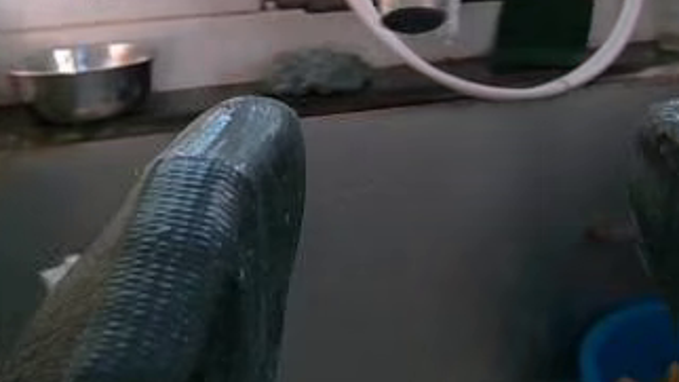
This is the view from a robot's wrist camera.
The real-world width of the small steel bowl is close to 71 millimetres.
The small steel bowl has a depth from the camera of 456 millimetres.
